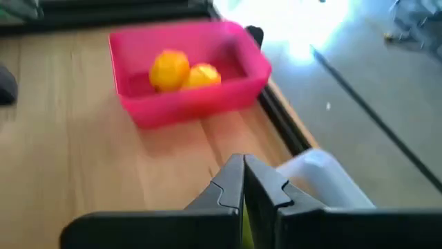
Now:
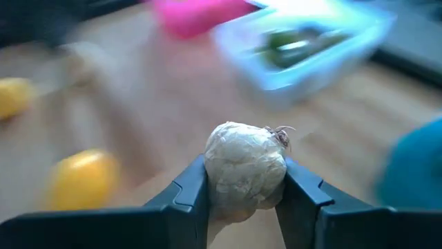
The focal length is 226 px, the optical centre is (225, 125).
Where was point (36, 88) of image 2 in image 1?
out of view
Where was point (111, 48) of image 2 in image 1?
[38, 107]
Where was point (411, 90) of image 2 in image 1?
out of view
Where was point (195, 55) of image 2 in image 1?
[141, 172]
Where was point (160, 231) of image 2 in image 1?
on the gripper
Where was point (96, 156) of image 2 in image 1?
out of view
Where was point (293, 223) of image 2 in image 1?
on the gripper
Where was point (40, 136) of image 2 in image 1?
out of view
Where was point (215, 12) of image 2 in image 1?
[196, 106]
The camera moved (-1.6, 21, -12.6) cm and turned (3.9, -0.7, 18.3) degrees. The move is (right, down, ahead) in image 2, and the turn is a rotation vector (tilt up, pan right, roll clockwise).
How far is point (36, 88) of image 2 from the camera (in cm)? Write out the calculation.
Match in image 1: out of view, so can't triangulate
Depth ~ 34.5 cm
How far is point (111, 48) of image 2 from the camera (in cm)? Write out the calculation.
Match in image 1: (38, 107)
Lens distortion: small
With the camera's turn undone = (38, 107) rotated by (-3.9, 0.7, -18.3) degrees = (48, 181)
Parallax in y = 181 - 48 = 133 px
Pixels from centre = 181 - 125 = 56 px
Depth = (focal length * move down - pixels from centre * move ahead) / parallax = (226 * 21 - 56 * (-12.6)) / 133 = (4746 - (-705.6)) / 133 = 5451.6 / 133 = 41.0 cm
